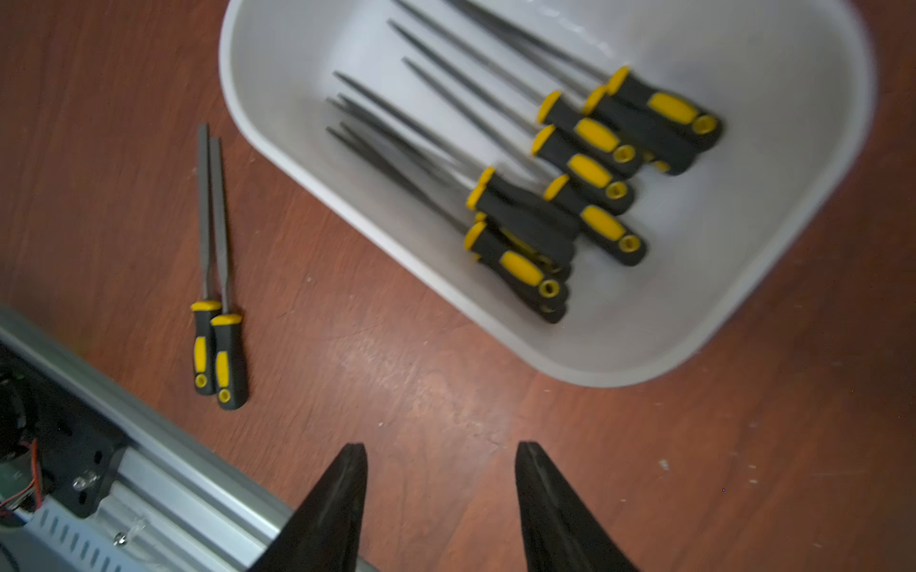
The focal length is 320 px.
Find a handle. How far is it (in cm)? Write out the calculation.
Pixel: (227, 322)
Opposite edges: (226, 314), (234, 409)
Span in pixels = √((234 - 226)² + (409 - 314)²) = 95 px
True span ≈ 6.0 cm
Distance = focal length × true span / span in pixels = 320 × 6.0 / 95 = 20.2 cm
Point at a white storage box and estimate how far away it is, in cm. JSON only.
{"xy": [774, 62], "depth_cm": 13.0}
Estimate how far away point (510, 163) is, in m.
0.192
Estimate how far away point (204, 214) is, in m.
0.222
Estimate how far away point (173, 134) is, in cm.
22.5
